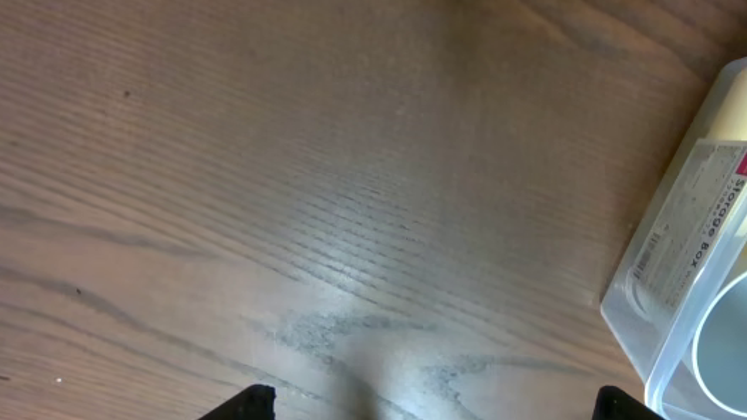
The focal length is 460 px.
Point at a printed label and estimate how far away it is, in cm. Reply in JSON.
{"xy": [722, 162], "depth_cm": 21.0}
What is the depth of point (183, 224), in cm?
27.5
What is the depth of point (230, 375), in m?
0.30
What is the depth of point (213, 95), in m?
0.25
